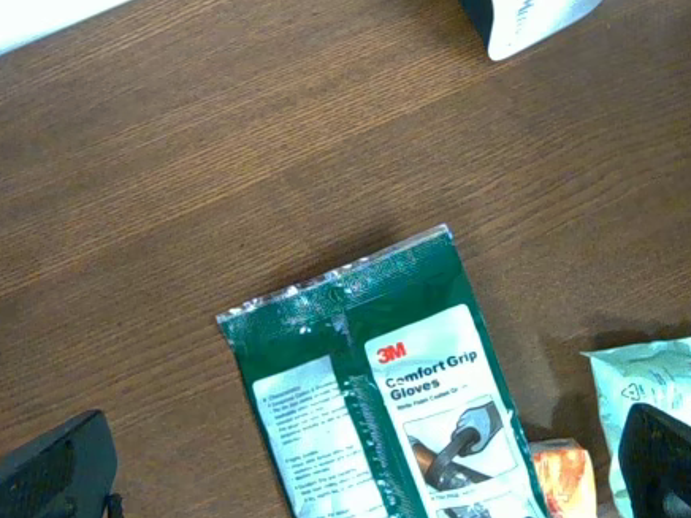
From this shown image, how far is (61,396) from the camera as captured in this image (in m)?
0.31

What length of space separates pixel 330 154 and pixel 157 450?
203 mm

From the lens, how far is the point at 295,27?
13.11 inches

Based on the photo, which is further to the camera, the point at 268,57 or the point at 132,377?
the point at 268,57

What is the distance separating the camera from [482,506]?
258 millimetres

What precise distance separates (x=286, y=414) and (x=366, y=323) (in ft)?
0.22

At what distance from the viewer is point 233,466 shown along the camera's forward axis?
29.9 cm

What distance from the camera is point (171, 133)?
1.074ft

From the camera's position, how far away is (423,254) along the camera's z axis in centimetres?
27.8

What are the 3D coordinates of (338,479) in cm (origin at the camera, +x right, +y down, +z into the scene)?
(-0.4, 11.8, 27.7)

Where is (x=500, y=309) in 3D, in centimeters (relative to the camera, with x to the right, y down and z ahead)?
(9.2, 3.0, 30.3)

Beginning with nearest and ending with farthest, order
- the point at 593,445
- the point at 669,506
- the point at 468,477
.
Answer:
the point at 669,506
the point at 468,477
the point at 593,445

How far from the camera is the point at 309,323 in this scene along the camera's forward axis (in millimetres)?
287

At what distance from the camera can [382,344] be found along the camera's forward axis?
0.28 m

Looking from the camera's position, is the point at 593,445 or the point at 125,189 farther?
the point at 125,189

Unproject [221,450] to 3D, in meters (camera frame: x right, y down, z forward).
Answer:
(-0.071, 0.110, 0.300)

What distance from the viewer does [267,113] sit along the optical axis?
326mm

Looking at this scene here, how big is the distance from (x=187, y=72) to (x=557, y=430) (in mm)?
315

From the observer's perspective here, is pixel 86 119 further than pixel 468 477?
Yes

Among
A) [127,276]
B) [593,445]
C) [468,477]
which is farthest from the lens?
[127,276]

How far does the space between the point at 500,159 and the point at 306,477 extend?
218 millimetres

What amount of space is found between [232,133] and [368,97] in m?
0.09

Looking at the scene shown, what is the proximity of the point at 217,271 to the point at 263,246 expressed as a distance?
3.1 cm
